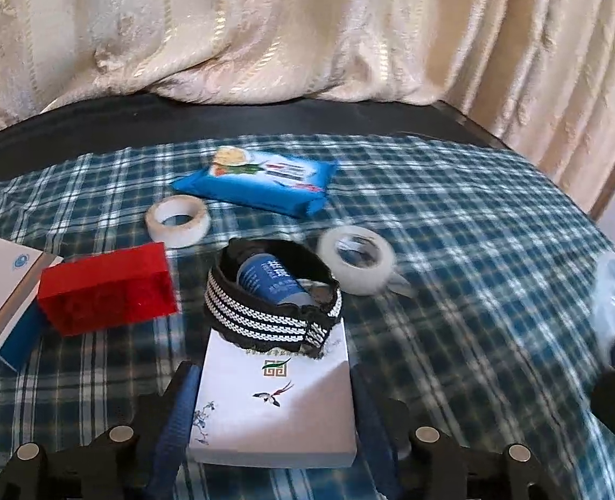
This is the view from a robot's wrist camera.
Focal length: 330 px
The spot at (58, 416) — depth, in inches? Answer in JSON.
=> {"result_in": 3.9}
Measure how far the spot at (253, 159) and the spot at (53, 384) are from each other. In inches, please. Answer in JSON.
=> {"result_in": 7.3}
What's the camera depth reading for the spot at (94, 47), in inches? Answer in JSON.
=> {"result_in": 10.7}
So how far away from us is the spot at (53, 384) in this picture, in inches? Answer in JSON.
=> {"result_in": 4.3}
